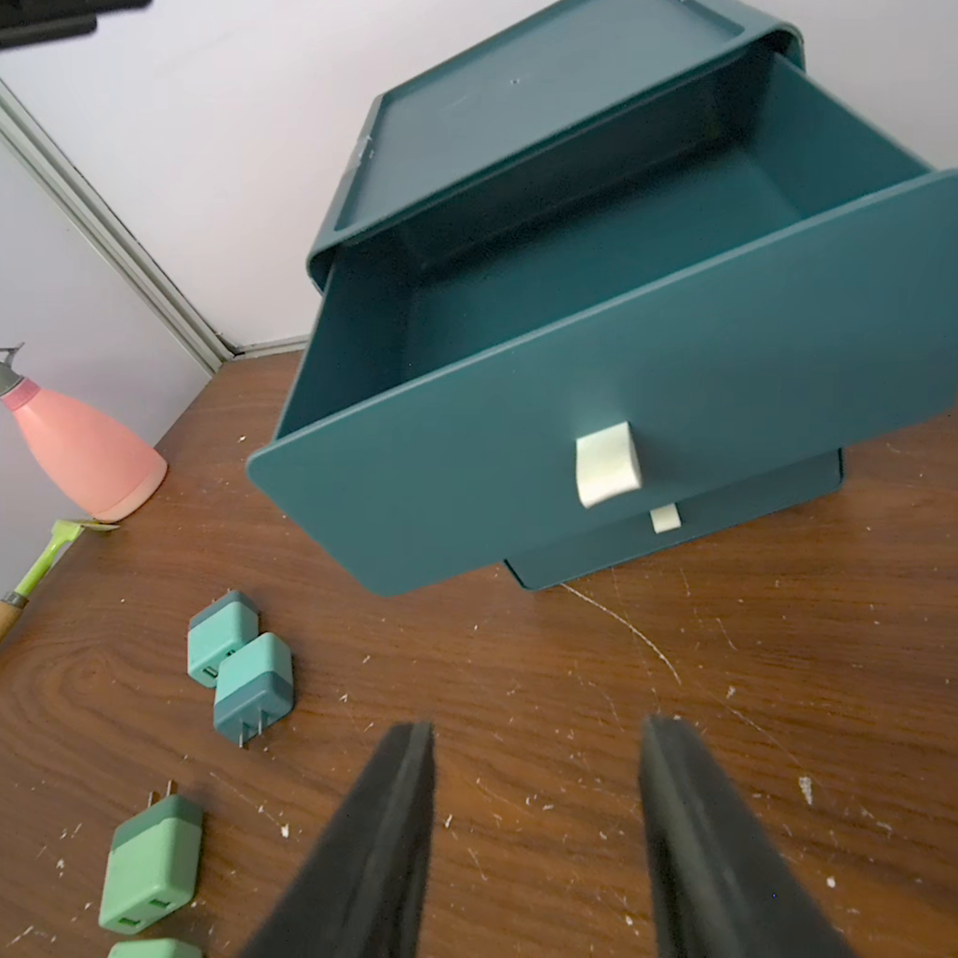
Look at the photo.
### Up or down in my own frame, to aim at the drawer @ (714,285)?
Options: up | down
up

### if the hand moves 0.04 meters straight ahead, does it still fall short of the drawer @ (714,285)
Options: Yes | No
Yes

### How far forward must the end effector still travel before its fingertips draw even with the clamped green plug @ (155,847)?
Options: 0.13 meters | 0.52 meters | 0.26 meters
0.13 meters

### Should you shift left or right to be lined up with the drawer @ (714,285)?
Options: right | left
right

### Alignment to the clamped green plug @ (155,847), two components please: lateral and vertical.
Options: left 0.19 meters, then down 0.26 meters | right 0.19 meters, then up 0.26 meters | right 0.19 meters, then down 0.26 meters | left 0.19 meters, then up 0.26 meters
left 0.19 meters, then down 0.26 meters

